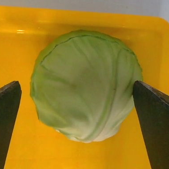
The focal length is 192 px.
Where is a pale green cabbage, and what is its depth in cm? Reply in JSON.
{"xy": [85, 84], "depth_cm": 13.7}
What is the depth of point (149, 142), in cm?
11.7
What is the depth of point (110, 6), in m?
0.222
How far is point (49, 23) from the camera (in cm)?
16.0
